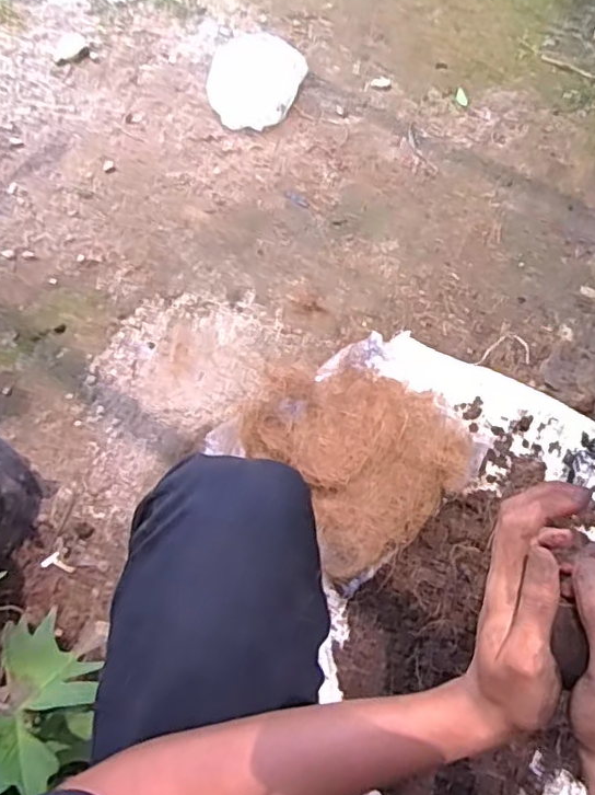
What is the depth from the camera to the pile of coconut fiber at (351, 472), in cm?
95.8
